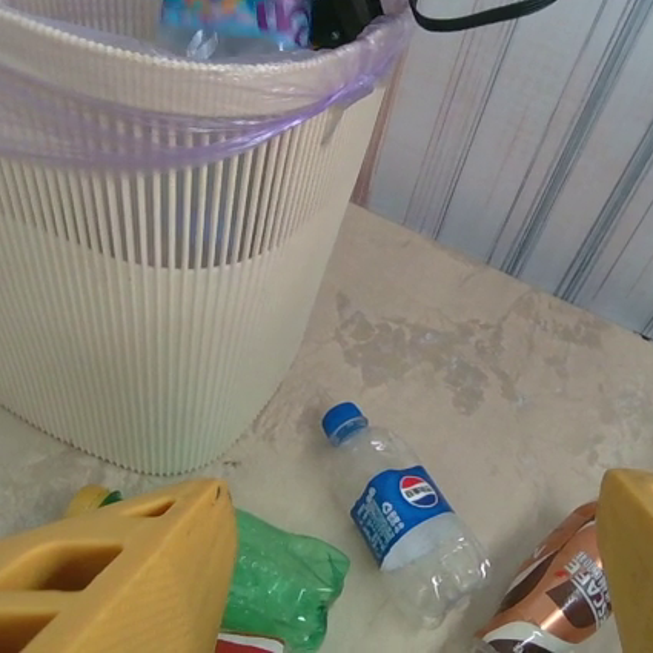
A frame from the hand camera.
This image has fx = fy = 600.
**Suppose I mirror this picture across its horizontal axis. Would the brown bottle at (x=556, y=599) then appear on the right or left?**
right

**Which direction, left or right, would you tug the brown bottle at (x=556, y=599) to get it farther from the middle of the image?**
right

